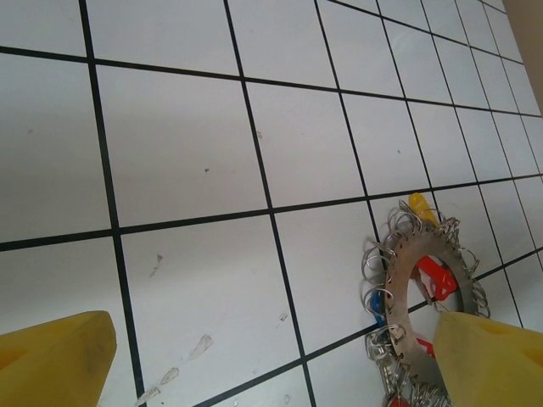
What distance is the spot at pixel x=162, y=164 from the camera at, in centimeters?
19.9 cm
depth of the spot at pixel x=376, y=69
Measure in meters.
0.340 m
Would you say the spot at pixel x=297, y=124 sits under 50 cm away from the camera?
yes
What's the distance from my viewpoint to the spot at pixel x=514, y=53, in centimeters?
57.6 cm
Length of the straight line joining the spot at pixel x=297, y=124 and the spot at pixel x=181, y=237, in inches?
5.1 in
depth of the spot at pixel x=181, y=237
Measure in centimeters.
19.4 cm
